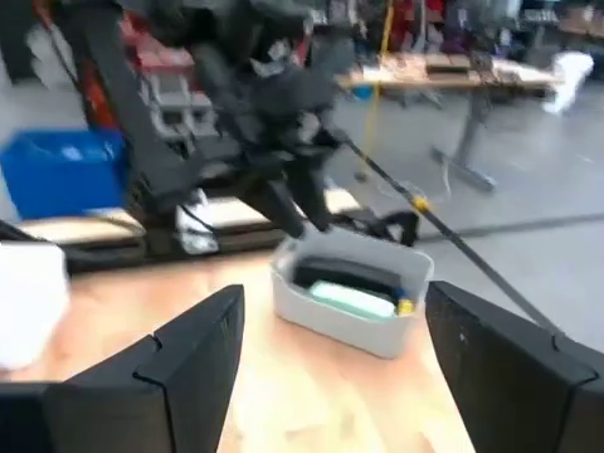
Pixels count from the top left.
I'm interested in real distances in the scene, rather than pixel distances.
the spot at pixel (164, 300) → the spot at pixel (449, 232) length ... 81.9in
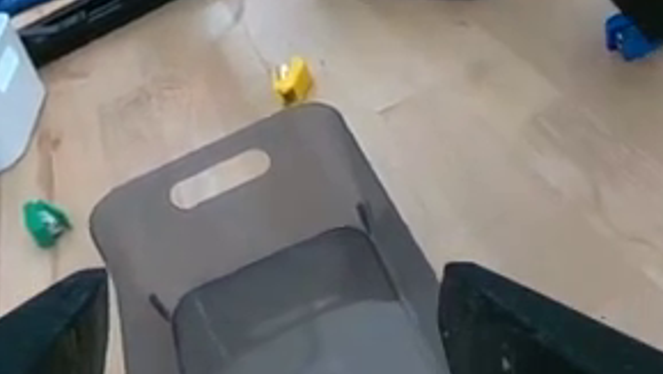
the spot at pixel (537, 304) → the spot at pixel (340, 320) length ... 11.4in
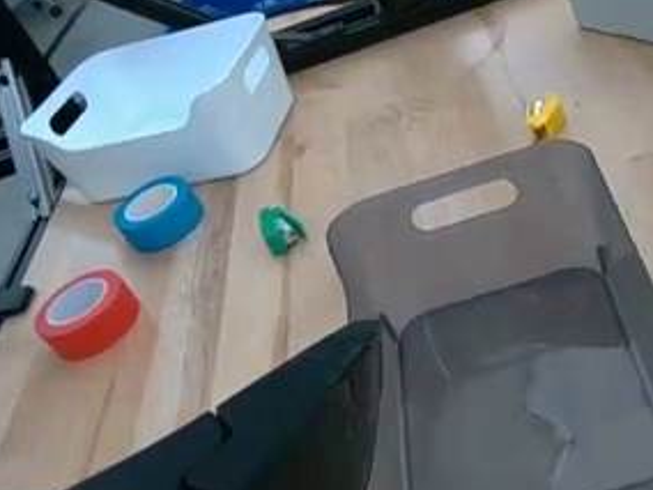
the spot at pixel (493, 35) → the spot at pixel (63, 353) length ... 16.8in
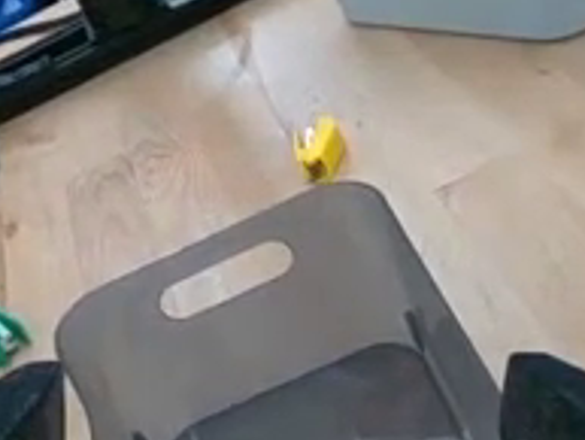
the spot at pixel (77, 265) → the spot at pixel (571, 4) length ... 12.1in
